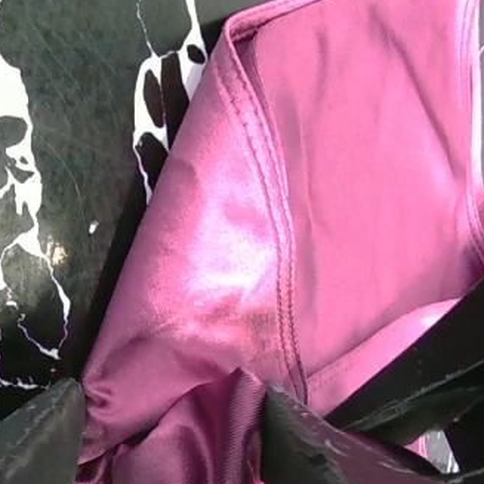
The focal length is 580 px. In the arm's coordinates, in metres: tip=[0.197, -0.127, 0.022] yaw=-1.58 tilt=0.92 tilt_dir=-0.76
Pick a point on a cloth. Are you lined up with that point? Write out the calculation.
Cloth: pixel (316, 225)
Where the gripper would land, going straight down: (142, 384)
Offset right in the image: about 0.091 m
Offset up in the image: about 0.037 m
Image right, in the arm's axes = (cos(yaw), sin(yaw)) = (cos(-1.58), sin(-1.58)) = (-0.009, -1.000)
Image up, in the arm's axes = (-sin(yaw), cos(yaw)) = (1.000, -0.009)
Move = offset right * image right + offset up * image up = 0.091 * (-0.009, -1.000) + 0.037 * (1.000, -0.009) = (0.036, -0.091) m
Goal = tip + move = (0.197, -0.127) + (0.036, -0.091) = (0.233, -0.218) m
Distance to move = sqrt(0.036^2 + (-0.091)^2) = 0.098 m
Lined up (within 0.02 m)? 0.098 >= 0.02, so no
